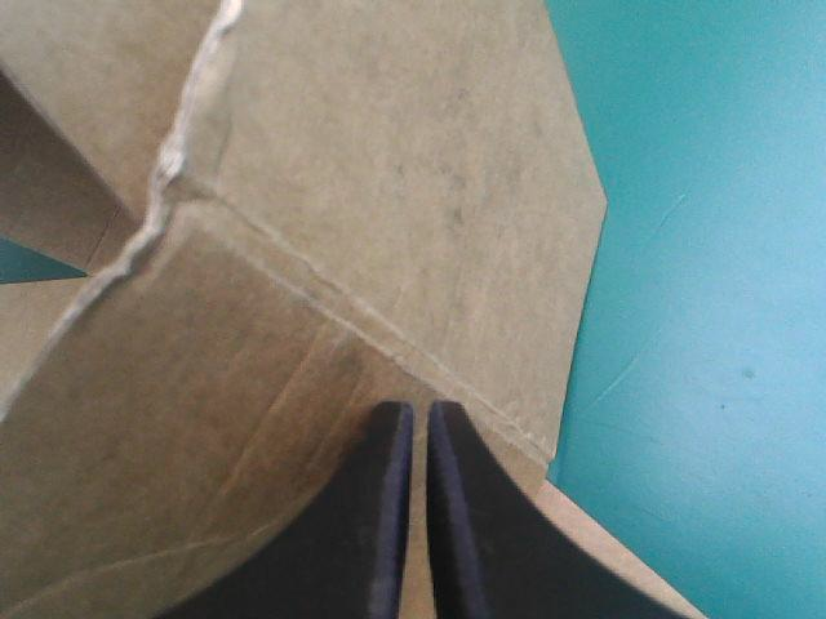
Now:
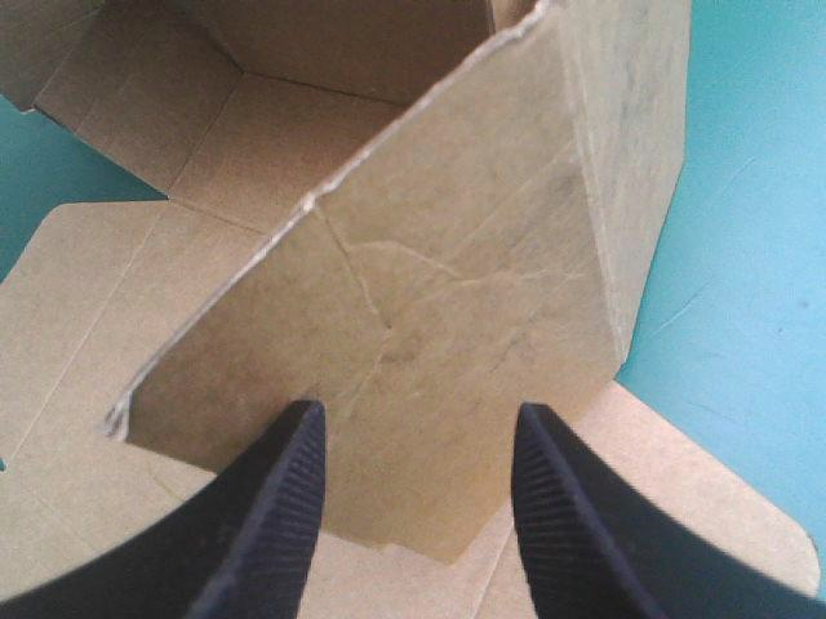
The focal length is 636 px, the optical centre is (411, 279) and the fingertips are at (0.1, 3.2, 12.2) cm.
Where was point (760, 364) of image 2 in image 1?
[702, 450]
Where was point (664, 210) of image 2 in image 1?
[585, 270]
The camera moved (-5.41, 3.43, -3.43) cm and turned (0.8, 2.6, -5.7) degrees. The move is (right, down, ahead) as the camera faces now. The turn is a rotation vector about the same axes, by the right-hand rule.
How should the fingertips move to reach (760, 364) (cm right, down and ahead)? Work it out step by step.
Same point in image 1: (702, 450)
Lens distortion: small
Corrected for the turn = (702, 450) rotated by (-0.8, -2.6, 5.7) degrees = (651, 483)
Shift in y = 483 - 364 = 119 px
Pixels from centre = 483 - 279 = 204 px
Depth = (focal length · move down - pixels from centre · move ahead) / shift = (636 · 3.43 - 204 · (-3.43)) / 119 = (2181.48 - (-699.72)) / 119 = 2881.2 / 119 = 24.2 cm
Right of the camera ≈ 13.1 cm
Down from the camera ≈ 3.2 cm
Offset = (right, down, depth) - fingertips = (13.1, 3.2, 24.2) - (0.1, 3.2, 12.2) = (13.0, 0.0, 12.0) cm
Between the fingers? no
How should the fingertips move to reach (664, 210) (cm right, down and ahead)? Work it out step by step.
Same point in image 1: (585, 270)
Lens distortion: small
Corrected for the turn = (585, 270) rotated by (-0.8, -2.6, 5.7) degrees = (554, 295)
Shift in x = 554 - 664 = -110 px
Pixels from centre = 554 - 411 = 143 px
Depth = (focal length · move right - pixels from centre · move ahead) / shift = (636 · (-5.41) - 143 · (-3.43)) / (-110) = (-3440.76 - (-490.49)) / (-110) = -2950.27 / (-110) = 26.8 cm
Right of the camera ≈ 10.5 cm
Down from the camera ≈ -2.9 cm
Offset = (right, down, depth) - fingertips = (10.5, -2.9, 26.8) - (0.1, 3.2, 12.2) = (10.4, -6.1, 14.6) cm
Between the fingers? no
